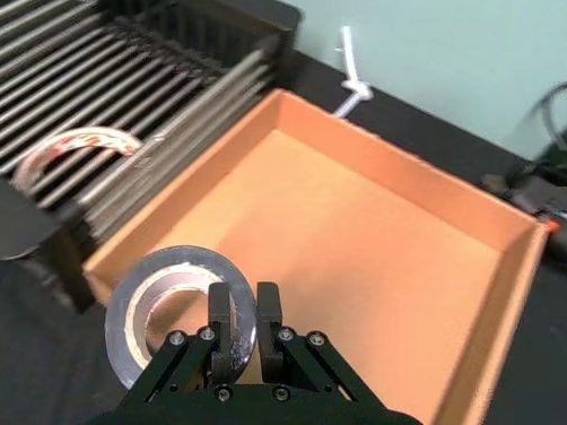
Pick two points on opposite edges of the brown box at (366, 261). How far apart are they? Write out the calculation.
Physical size ≈ 21.0 cm
Edges: (167, 187), (518, 318)
Size in pixels = sqrt((518 - 167)^2 + (318 - 187)^2) = 375 px
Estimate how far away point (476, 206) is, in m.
0.295
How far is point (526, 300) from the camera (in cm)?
28.0
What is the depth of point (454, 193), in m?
0.300
